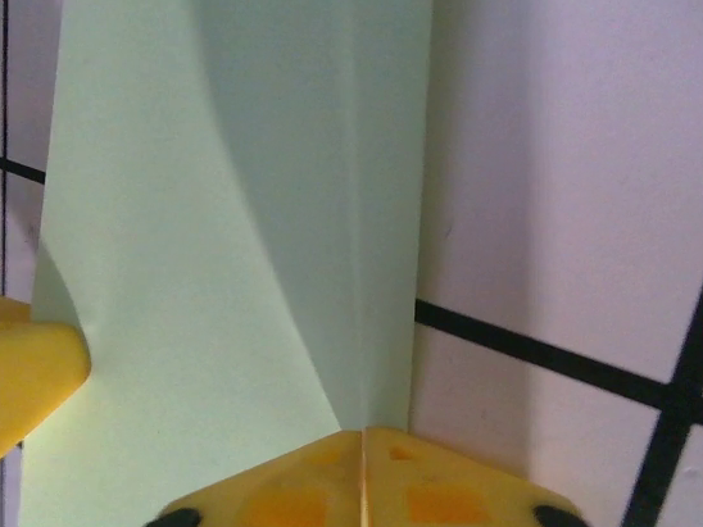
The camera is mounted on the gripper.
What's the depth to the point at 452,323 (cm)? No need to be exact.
8 centimeters
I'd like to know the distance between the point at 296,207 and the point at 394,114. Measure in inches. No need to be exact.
1 inch
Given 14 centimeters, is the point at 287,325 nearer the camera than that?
yes
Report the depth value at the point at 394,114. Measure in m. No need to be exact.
0.08 meters
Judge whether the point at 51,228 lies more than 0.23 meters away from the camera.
no
